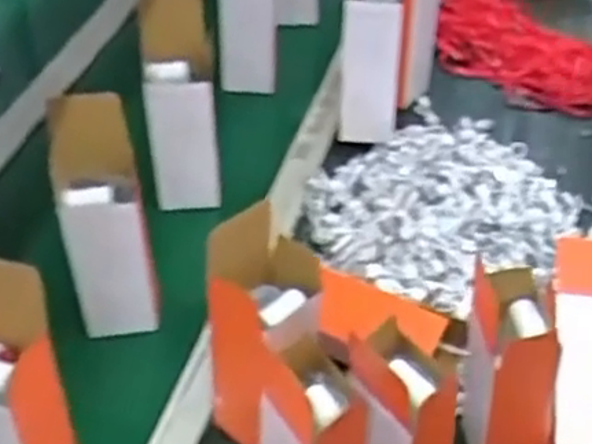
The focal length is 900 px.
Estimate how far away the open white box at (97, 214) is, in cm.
82.5
